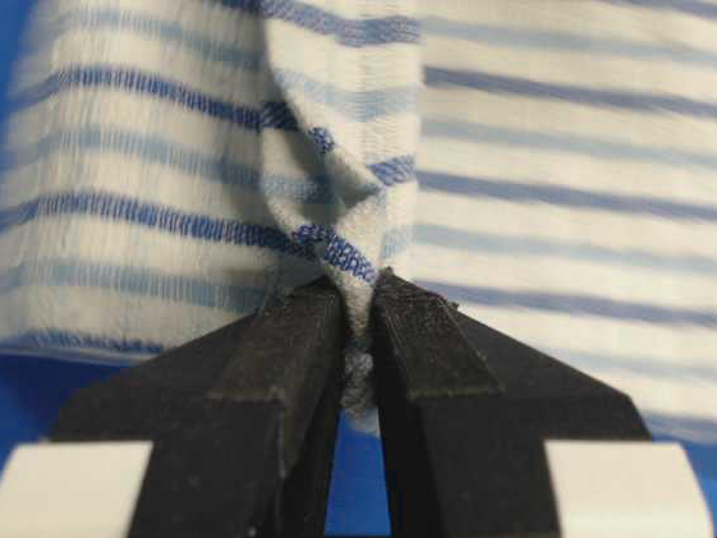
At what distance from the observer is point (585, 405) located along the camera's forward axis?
0.082 m

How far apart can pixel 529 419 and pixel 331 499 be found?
9.5cm

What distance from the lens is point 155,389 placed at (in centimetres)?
8.7

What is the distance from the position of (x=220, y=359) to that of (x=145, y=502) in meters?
0.029

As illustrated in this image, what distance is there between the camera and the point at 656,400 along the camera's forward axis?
0.167 meters

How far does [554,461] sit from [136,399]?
0.138ft

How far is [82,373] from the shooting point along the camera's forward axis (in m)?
0.169

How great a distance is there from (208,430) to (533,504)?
0.101 ft

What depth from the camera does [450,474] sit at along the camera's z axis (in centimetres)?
7.3

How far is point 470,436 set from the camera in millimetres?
77

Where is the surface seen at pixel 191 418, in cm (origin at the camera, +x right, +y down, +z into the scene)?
(-1.6, 1.5, 8.0)

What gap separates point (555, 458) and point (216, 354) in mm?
43

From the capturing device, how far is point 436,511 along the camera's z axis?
0.070m

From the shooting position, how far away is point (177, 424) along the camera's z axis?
0.079m

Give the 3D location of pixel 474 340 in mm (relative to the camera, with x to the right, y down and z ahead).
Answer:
(15, 9, 105)

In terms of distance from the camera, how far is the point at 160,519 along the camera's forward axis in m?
0.066

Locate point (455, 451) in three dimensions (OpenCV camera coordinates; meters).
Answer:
(0.009, 0.017, 0.076)

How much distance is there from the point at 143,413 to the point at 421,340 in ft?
0.120
